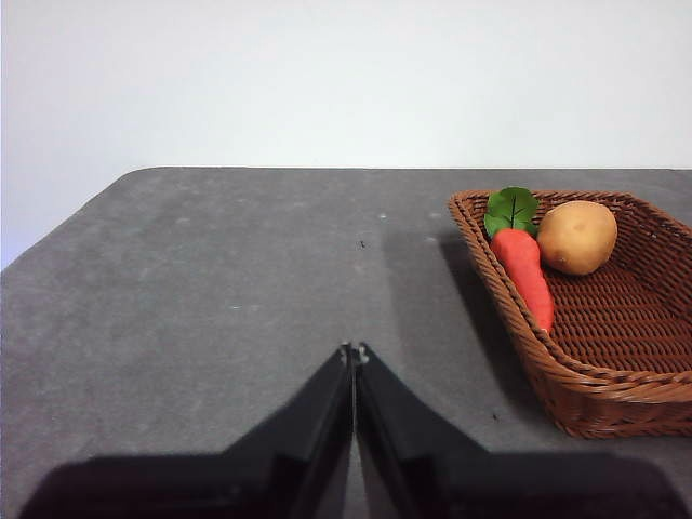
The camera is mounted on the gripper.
Any idea how wide the potato at pixel (575, 237) is? Use centimeters. Digits only.
6.6
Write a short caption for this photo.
Toy vegetables in a wicker basket on a grey table
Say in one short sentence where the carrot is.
The carrot is in the brown woven basket, next to the round tan item.
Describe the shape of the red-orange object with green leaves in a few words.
Long and tapered
